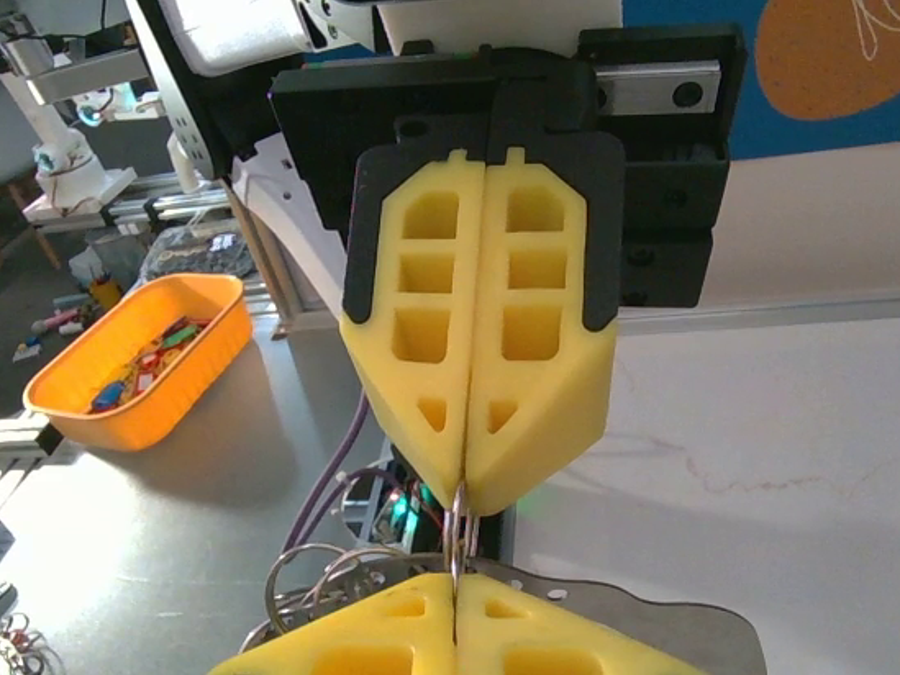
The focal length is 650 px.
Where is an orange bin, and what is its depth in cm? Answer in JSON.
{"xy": [68, 384], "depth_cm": 70.3}
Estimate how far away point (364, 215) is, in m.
0.124
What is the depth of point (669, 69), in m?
0.137
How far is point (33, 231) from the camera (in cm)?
334.0
